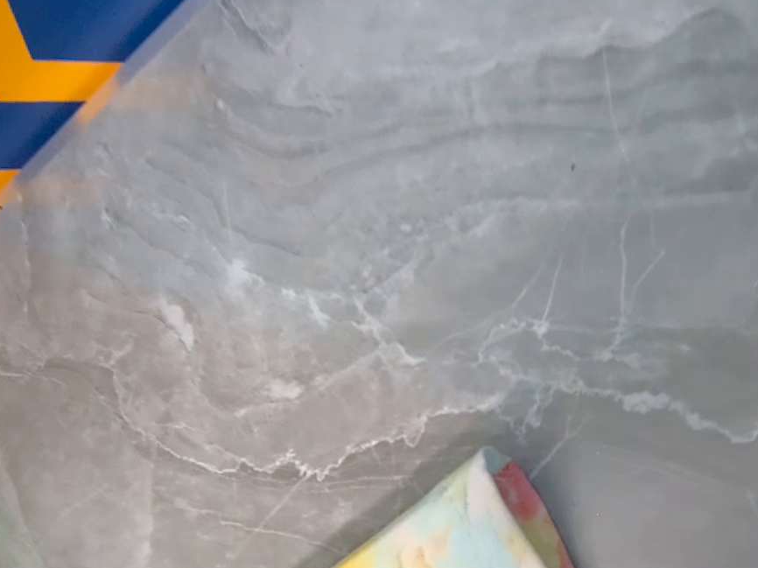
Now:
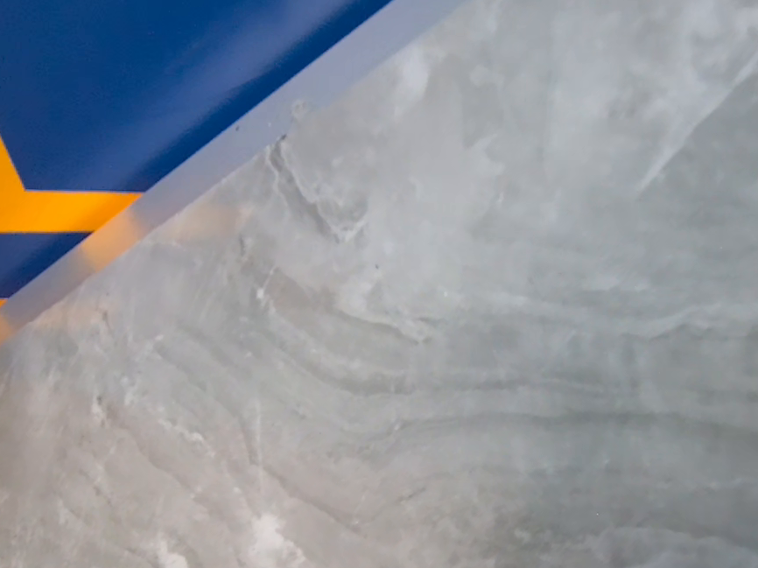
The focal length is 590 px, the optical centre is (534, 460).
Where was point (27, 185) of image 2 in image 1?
[35, 56]
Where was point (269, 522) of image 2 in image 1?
[237, 264]
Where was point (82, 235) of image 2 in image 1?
[80, 103]
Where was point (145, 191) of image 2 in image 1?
[128, 58]
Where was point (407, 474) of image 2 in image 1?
[329, 206]
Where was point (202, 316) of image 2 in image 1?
[179, 130]
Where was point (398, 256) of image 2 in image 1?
[316, 56]
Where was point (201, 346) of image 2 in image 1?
[180, 151]
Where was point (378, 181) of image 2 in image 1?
[299, 4]
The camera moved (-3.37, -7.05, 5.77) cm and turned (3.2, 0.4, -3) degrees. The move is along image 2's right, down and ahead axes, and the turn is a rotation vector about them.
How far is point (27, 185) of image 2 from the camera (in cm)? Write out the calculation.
Same point in image 1: (35, 56)
Lens distortion: small, but non-square pixels can throw off triangulation
Estimated depth: about 19.8 cm
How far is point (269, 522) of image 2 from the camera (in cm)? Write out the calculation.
Same point in image 1: (237, 264)
Lens distortion: small, but non-square pixels can throw off triangulation
Estimated depth: about 14.5 cm
